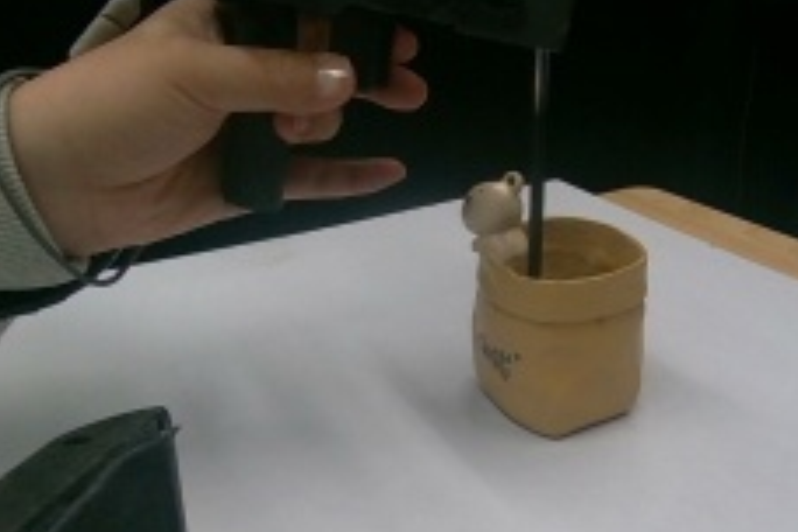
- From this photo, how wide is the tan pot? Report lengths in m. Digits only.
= 0.075
